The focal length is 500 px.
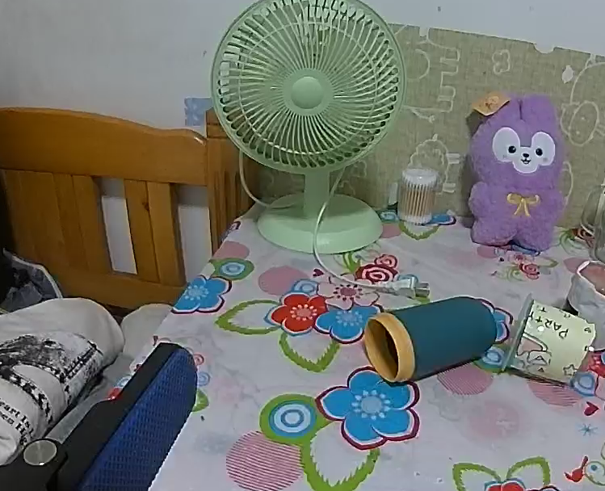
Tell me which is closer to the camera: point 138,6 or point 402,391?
point 402,391

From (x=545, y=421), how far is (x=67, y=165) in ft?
2.736

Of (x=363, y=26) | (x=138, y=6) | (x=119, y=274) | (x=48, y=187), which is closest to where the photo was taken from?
(x=363, y=26)

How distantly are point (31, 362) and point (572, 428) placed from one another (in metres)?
0.584

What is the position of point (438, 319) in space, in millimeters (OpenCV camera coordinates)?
(117, 66, 420)

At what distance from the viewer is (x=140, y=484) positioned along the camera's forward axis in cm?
8.9

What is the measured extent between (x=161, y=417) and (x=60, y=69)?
34.47 inches

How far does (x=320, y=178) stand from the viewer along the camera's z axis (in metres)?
0.669

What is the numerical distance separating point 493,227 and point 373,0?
0.371m

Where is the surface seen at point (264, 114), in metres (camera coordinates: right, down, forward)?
(-0.045, -0.144, 0.539)

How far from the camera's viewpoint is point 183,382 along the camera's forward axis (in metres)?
0.113

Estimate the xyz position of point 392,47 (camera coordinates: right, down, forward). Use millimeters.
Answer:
(93, -216, 506)

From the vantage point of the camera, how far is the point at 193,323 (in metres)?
0.502

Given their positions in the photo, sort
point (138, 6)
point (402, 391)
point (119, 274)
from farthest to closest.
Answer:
point (119, 274)
point (138, 6)
point (402, 391)

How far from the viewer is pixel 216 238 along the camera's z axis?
32.05 inches

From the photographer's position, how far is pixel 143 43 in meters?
0.742

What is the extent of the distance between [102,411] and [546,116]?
0.703 meters

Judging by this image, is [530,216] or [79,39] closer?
[530,216]

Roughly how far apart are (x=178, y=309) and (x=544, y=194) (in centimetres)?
49.6

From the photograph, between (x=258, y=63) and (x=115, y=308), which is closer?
(x=258, y=63)

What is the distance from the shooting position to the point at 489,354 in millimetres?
453

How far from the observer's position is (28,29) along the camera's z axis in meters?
0.767

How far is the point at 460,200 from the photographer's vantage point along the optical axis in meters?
0.752
